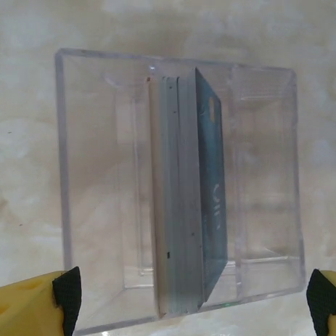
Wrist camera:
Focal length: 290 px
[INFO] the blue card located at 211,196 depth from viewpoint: 11cm
